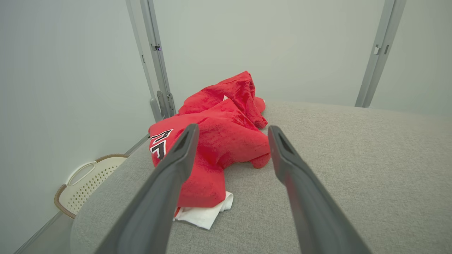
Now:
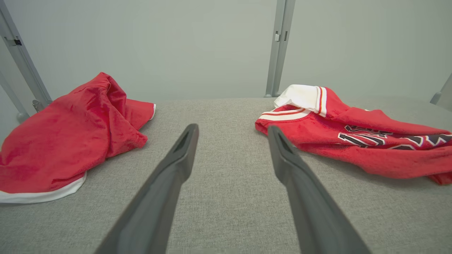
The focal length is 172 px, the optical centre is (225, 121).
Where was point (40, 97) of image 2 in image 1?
[162, 89]
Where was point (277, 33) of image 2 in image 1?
[376, 46]
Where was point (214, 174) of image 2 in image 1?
[326, 155]
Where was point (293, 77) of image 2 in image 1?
[387, 91]
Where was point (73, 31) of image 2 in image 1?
[195, 42]
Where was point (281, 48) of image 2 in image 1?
[380, 61]
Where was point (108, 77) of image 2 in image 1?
[249, 74]
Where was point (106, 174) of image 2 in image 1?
hidden
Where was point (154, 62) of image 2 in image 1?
[251, 69]
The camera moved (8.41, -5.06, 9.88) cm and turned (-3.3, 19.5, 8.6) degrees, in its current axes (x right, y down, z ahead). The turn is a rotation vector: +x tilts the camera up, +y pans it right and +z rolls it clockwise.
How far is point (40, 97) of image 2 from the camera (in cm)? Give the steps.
Match in image 1: (162, 89)
Lens distortion: too large to triangulate
Depth: about 67.7 cm
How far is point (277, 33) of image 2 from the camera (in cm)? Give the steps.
Match in image 1: (376, 46)
Lens distortion: too large to triangulate
Depth: about 63.1 cm
